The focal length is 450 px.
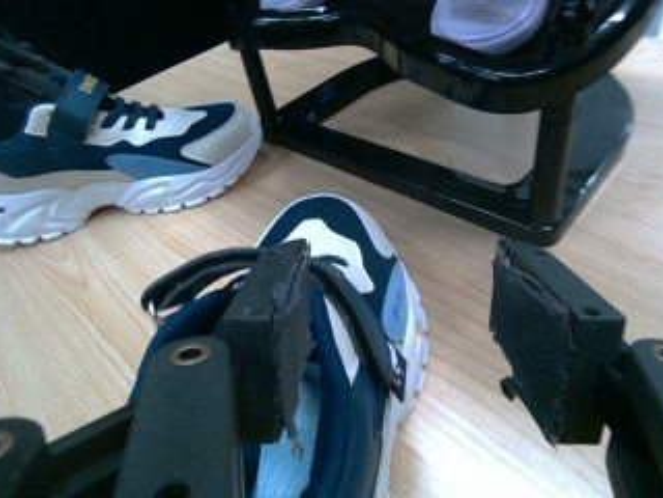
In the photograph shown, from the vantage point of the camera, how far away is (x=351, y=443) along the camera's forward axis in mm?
121

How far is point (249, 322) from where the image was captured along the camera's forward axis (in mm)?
71

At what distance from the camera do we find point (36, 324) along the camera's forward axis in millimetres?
289

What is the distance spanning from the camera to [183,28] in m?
1.070

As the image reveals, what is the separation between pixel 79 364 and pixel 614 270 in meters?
0.296

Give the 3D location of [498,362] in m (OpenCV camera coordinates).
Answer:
(0.079, 0.053, 0.206)

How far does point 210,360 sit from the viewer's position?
6.7cm

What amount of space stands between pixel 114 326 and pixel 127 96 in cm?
36.1

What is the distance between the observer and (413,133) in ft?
1.188

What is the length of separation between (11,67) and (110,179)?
10.4 cm

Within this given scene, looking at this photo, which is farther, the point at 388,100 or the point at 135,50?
the point at 135,50

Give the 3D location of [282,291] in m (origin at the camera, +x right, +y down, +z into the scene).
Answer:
(-0.008, 0.007, 0.080)

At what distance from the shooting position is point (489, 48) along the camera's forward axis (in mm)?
199

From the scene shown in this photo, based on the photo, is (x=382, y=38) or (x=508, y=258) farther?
(x=382, y=38)

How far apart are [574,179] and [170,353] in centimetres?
26.9

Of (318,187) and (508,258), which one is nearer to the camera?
(508,258)

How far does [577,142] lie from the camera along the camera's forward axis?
11.48 inches

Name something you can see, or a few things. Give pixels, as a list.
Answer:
- rack [465, 115]
